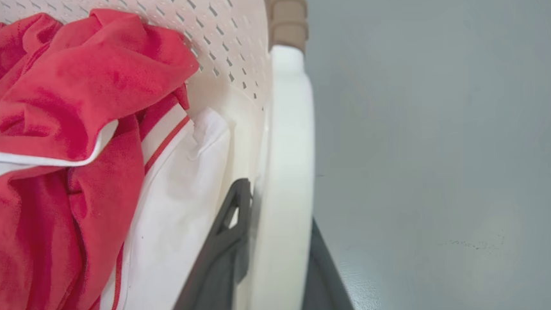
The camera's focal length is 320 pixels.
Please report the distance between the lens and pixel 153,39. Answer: 6.0 inches
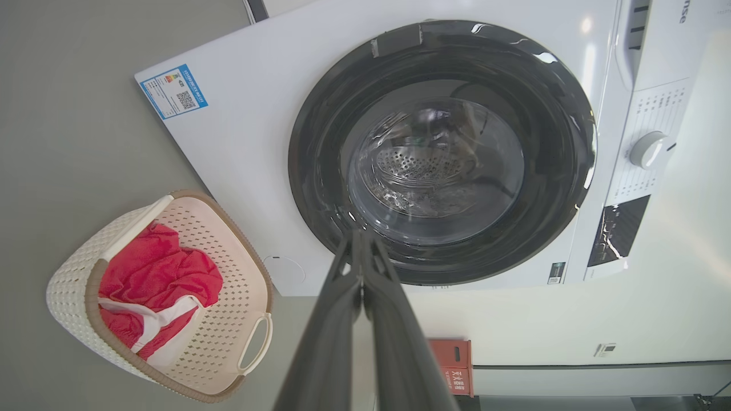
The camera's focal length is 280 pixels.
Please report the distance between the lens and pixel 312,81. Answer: 16.2 inches
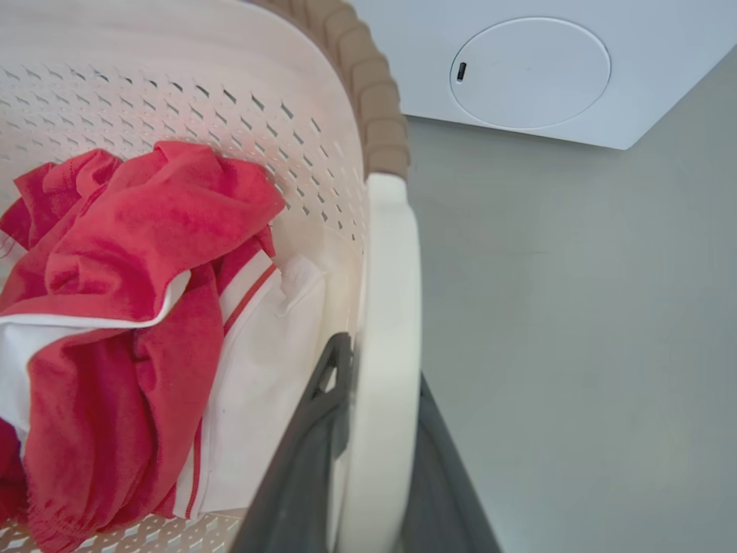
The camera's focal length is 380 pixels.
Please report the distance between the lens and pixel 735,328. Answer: 7.3 inches
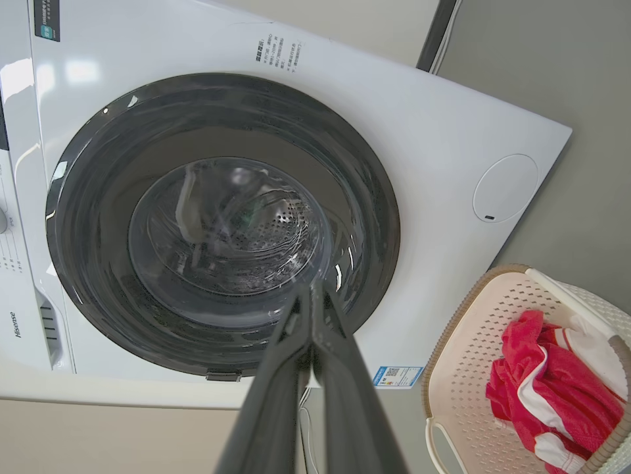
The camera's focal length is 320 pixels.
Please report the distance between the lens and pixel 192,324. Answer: 21.5 inches
